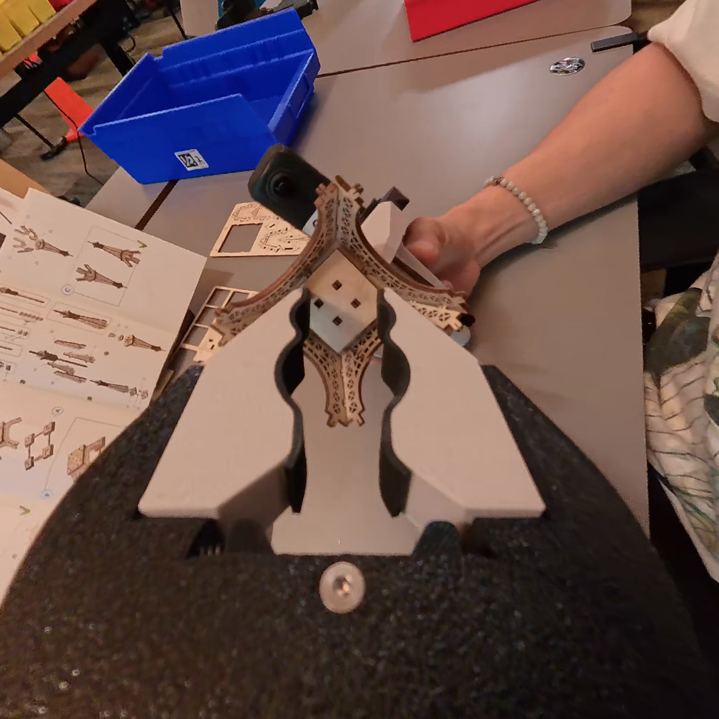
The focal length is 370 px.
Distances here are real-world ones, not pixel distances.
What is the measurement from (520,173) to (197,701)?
35.0cm

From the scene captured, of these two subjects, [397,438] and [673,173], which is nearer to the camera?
[397,438]

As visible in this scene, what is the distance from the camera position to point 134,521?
0.205ft

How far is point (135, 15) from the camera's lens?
3.95m

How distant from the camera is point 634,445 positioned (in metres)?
0.24

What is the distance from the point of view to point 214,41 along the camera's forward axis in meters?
0.53

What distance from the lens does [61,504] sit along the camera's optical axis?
6.4cm

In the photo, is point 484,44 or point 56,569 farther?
point 484,44

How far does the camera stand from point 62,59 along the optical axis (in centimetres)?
138.5

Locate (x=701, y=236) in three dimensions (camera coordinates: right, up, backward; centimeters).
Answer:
(28.7, 10.6, -31.8)

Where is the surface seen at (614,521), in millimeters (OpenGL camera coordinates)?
(42, -26, -66)

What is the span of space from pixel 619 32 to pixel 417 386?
0.60 metres

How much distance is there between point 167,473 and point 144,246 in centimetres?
37.1

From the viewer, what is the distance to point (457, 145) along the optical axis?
411mm

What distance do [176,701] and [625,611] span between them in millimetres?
58

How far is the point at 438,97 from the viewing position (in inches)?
18.32

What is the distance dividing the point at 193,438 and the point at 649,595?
0.259 feet

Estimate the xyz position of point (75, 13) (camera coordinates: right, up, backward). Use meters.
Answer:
(-1.136, 1.380, -1.332)

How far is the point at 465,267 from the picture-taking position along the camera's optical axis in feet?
0.95

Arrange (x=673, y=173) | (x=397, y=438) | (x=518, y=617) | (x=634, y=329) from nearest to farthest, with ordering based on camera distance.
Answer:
(x=518, y=617) → (x=397, y=438) → (x=634, y=329) → (x=673, y=173)

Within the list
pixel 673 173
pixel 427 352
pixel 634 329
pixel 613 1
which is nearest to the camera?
pixel 427 352

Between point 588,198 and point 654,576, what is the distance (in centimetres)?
32.3

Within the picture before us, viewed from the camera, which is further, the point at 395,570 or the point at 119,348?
the point at 119,348
